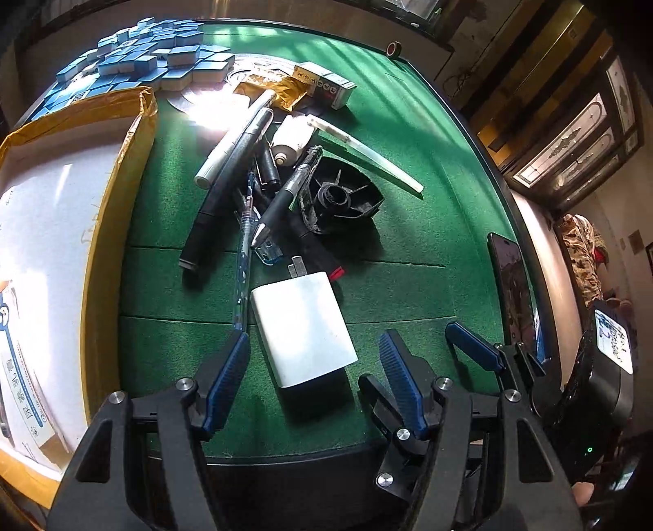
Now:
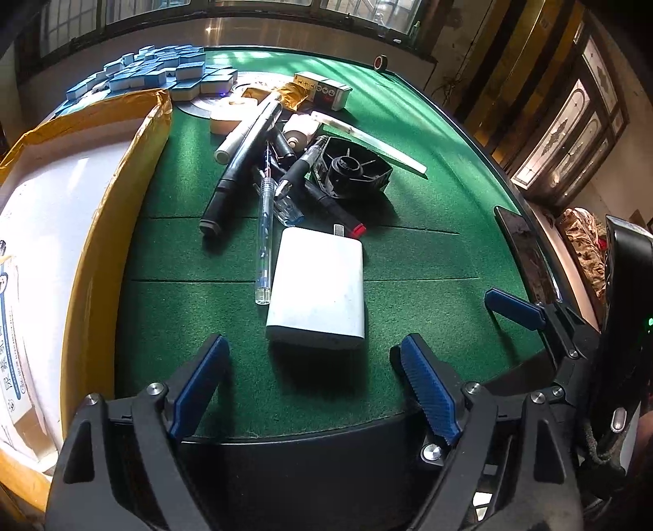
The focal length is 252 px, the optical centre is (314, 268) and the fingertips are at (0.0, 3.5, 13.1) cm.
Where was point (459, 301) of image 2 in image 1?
[429, 342]
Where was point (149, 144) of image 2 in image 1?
[132, 159]
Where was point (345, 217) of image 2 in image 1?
[325, 257]
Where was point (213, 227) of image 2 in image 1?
[191, 267]
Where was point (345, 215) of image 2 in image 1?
[325, 255]
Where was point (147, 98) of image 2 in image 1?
[130, 99]
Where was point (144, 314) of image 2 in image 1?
[131, 351]
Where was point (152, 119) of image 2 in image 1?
[134, 133]
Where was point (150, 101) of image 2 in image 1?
[133, 103]
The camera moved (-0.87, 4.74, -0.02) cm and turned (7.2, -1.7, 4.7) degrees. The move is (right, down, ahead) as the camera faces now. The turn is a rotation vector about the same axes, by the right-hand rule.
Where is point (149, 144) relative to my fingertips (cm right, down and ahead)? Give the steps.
Match in image 1: (132, 159)
Lens distortion: too large to triangulate
Depth ≈ 13.7 cm
Right of the camera ≈ -11.9 cm
Down from the camera ≈ -8.9 cm
Offset = (right, down, depth) − fingertips = (-11.9, -8.9, 13.7) − (0.0, 3.5, 13.1) = (-11.9, -12.4, 0.6) cm
Is that point where the fingertips would close? no
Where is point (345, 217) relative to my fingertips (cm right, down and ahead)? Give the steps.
Match in image 1: (325, 257)
Lens distortion: small
With the camera's turn undone = (325, 257) rotated by (-7.2, 1.7, -4.7) degrees = (333, 288)
Parallax in y = 288 − 217 = 71 px
Pixels from centre = 288 − 268 = 20 px
Depth = (focal length × move down − pixels from centre × move ahead) / parallax = (252 × 4.74 − 20 × (-0.02)) / 71 = (1194.48 − (-0.4)) / 71 = 1194.88 / 71 = 16.8 cm
Right of the camera = (x − centre x) × depth / focal length = (345 − 314) × 16.8 / 252 = 2.1 cm
Down from the camera = (y − centre y) × depth / focal length = (217 − 268) × 16.8 / 252 = -3.4 cm
Offset = (right, down, depth) − fingertips = (2.1, -3.4, 16.8) − (0.0, 3.5, 13.1) = (2.1, -6.9, 3.7) cm
Is that point where the fingertips would close? no
